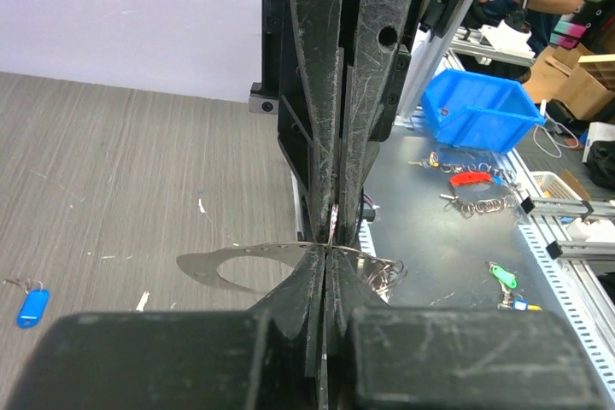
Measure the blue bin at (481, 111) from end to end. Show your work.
True span ~ 27.0 cm
Opposite edges: (421, 102), (541, 123)
Span in pixels = sqrt((541 - 421)**2 + (123 - 102)**2) = 122 px
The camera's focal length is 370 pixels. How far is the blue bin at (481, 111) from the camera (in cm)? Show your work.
Distance = focal length * true span / span in pixels = 370 * 27.0 / 122 = 81.9 cm
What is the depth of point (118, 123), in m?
0.652
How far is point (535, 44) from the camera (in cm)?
130.4
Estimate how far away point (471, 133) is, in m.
0.843
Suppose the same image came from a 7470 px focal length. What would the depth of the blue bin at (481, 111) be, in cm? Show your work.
Distance = focal length * true span / span in pixels = 7470 * 27.0 / 122 = 1653.2 cm
